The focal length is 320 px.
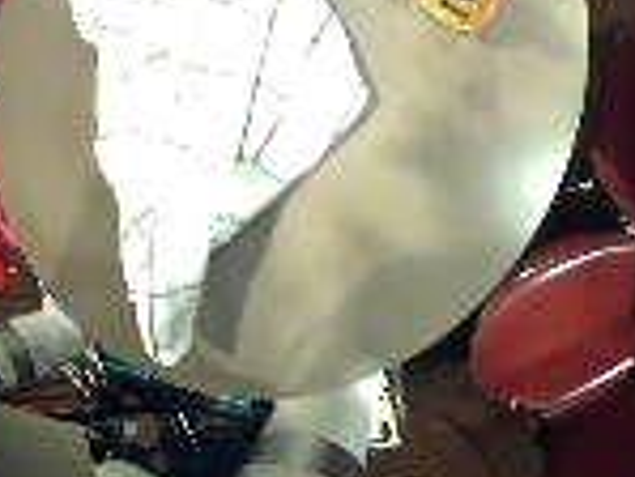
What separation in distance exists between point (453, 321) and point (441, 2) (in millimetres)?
280

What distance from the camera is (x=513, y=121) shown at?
0.766ft

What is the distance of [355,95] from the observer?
0.236 metres

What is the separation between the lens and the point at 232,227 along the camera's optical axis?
0.312 metres

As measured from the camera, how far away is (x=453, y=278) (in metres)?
0.285

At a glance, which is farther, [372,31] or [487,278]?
[487,278]

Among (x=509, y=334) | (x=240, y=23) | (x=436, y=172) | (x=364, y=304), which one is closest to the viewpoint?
(x=240, y=23)

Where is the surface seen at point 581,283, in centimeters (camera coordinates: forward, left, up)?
(63.5, -56.4, -17.1)

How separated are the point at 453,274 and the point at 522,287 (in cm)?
51.0

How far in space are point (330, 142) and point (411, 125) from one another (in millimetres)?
71

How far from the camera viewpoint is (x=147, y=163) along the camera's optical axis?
1.008ft

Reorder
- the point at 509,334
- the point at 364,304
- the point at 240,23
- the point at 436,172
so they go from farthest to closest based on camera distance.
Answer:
the point at 509,334
the point at 364,304
the point at 436,172
the point at 240,23

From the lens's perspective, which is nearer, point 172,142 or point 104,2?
point 172,142

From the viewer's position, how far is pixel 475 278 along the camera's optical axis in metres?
0.281

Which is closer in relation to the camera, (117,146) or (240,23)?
(240,23)

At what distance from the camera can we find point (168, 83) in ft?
0.955

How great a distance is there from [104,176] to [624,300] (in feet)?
3.301

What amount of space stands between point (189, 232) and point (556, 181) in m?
0.299

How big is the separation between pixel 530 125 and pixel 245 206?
261 millimetres

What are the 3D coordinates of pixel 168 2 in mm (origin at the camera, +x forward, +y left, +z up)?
(262, 170, 215)

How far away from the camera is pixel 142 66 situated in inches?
11.68

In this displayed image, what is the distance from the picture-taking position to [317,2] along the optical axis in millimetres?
217

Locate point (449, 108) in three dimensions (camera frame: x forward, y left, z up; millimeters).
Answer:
(244, -112, 102)
